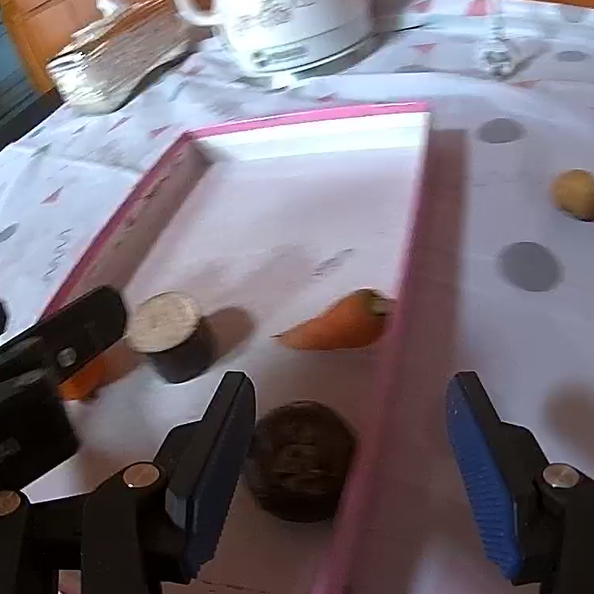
> Which is closest to the camera between the dark round fruit and the carrot?
A: the dark round fruit B: the carrot
A
> How wide should I open the fingers to get around the carrot?
A: 8.1 cm B: 3.9 cm C: 16.6 cm D: 1.9 cm
D
> What's the z-distance of the cut dark-skinned chunk from the camera?
A: 13.7 cm B: 27.6 cm C: 39.3 cm D: 19.4 cm
D
